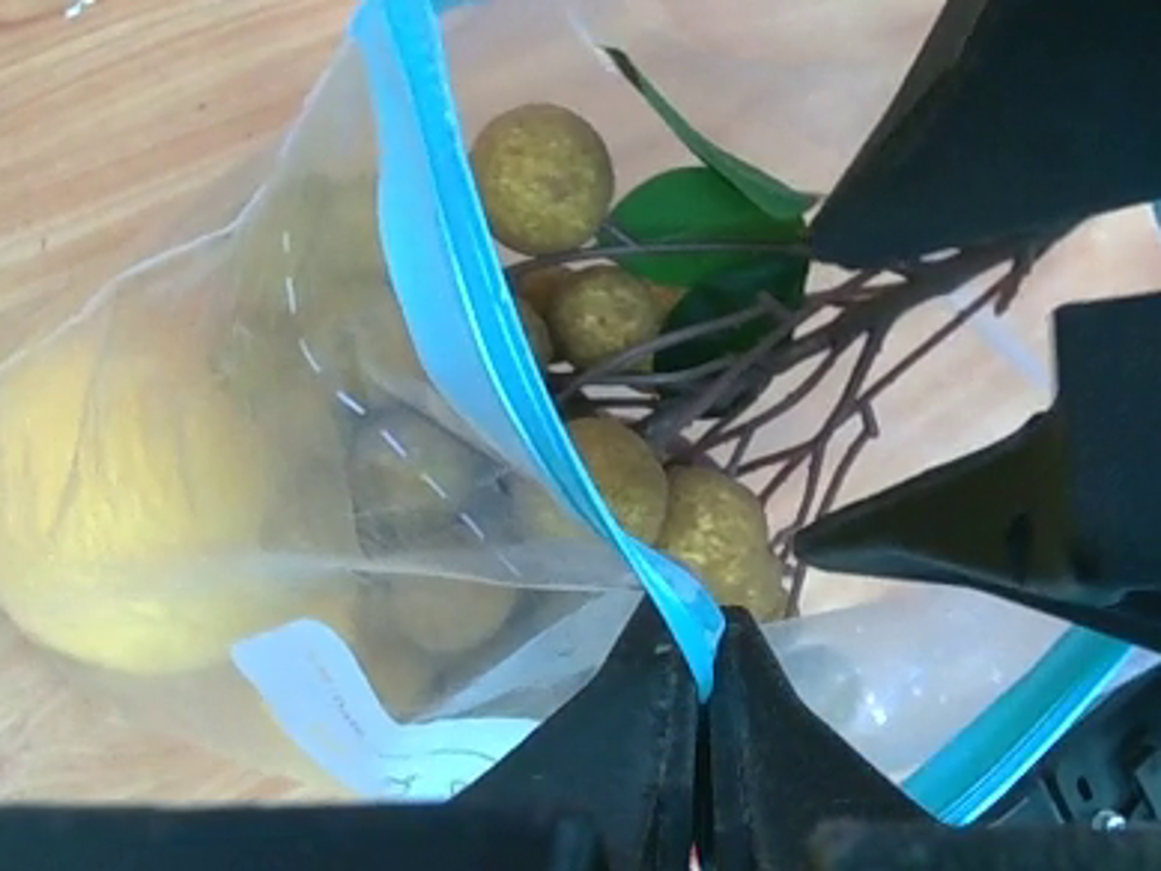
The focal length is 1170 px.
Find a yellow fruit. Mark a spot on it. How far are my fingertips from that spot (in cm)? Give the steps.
Where the fingertips would meet: pixel (701, 620), depth ≈ 14.9 cm
Yellow fruit: pixel (541, 159), depth ≈ 20.6 cm
Ahead = object depth - fingertip depth = 20.6 - 14.9 = 5.7 cm
Right of the fingertips ≈ -2.9 cm
Down from the fingertips ≈ -7.4 cm
Distance = √(ahead² + right² + down²) = √(5.7² + (-2.9)² + (-7.4)²) = 9.8 cm
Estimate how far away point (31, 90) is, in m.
0.323
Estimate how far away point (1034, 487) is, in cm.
12.8
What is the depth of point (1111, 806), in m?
0.464
